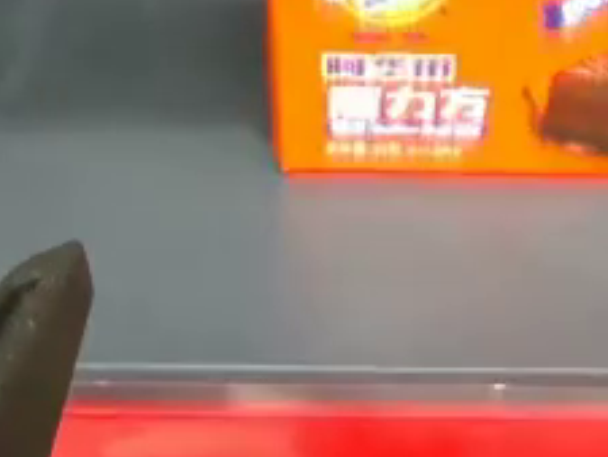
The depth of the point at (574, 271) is 25.9 cm.
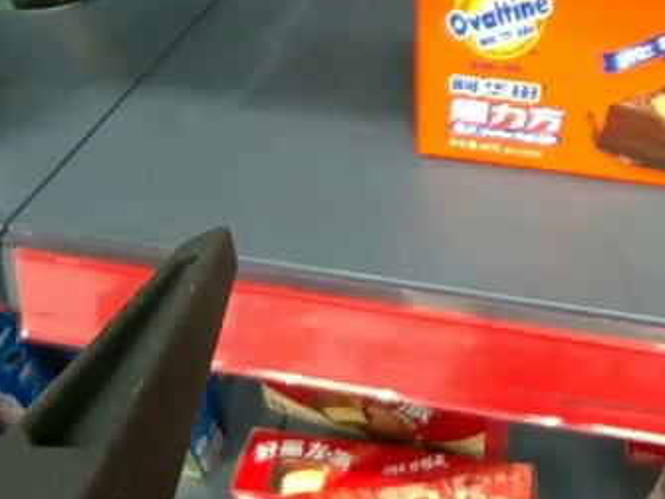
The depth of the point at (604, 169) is 28.7 cm.
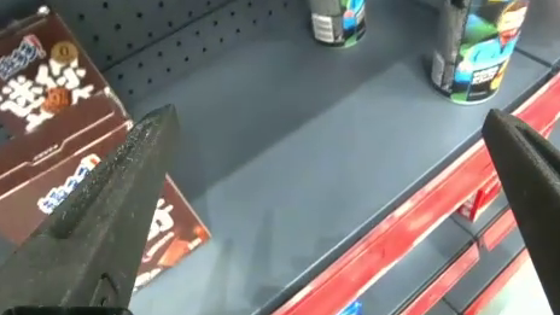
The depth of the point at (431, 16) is 47.5 cm.
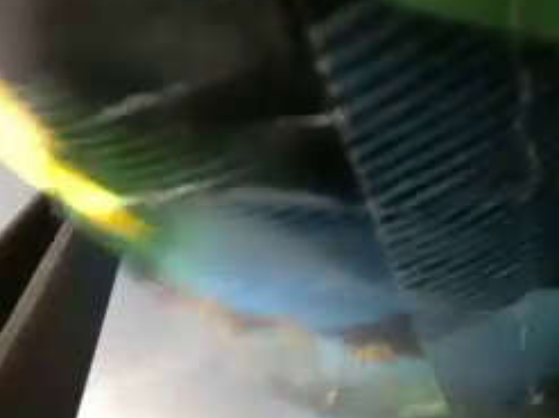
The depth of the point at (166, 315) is 20.5 cm.
